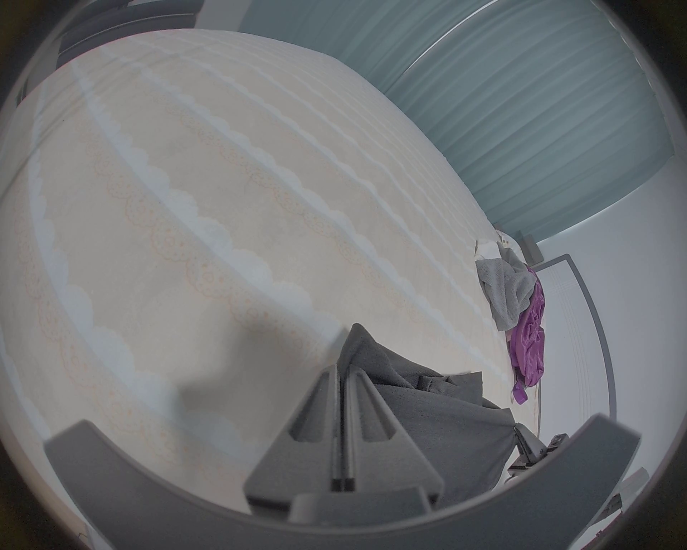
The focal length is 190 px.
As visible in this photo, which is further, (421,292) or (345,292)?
(421,292)

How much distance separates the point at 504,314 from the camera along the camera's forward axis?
29.7cm

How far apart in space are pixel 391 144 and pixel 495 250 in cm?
34.9

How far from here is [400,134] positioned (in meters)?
0.435

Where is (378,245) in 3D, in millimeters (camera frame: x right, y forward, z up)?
(31, 165, 27)

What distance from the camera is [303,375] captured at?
0.297ft

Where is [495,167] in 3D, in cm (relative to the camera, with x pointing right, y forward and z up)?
(109.4, 97.6, 77.6)

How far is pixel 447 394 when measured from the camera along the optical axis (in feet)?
0.476

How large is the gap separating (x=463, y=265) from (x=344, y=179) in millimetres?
255

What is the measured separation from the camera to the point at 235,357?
0.076 m

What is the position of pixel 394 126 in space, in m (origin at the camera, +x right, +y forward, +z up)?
(0.153, 0.448, 0.443)

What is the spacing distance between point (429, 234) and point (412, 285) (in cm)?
11.4

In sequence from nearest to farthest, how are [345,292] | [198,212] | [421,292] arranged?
[198,212]
[345,292]
[421,292]

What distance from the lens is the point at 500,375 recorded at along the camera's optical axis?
10.29 inches

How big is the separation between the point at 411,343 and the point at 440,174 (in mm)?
595

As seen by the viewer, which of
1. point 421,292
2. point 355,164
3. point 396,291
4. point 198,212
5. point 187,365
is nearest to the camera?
point 187,365

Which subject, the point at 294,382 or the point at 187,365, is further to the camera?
the point at 294,382

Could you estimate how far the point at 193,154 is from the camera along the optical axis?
9.2 centimetres

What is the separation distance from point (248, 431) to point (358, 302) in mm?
101

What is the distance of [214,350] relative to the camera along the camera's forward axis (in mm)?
72

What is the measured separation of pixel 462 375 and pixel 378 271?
15.4cm

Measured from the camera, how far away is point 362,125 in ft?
0.925

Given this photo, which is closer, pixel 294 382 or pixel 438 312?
pixel 294 382
